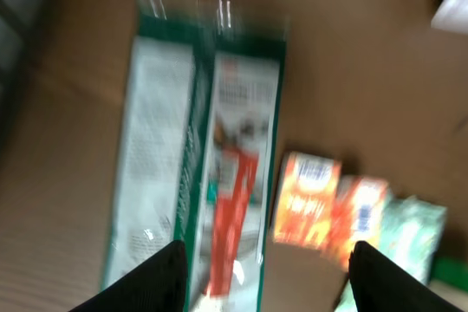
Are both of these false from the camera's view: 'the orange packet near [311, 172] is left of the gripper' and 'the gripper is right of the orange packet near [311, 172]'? yes
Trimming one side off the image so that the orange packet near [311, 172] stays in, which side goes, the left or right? left
